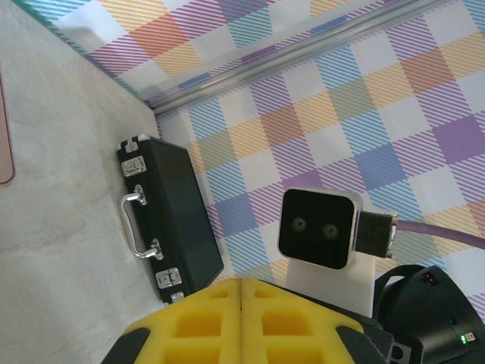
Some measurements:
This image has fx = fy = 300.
<question>Looking down the gripper's axis, how far ahead of the tips is the metal handle located at x=137, y=196?</question>
<answer>36.2 centimeters</answer>
<question>whats the distance gripper tips -> the metal hasp located at x=167, y=278</question>
<answer>42.7 centimeters</answer>
<question>Is the metal handle located at x=137, y=196 right of the gripper or left of it?</question>
<answer>left</answer>
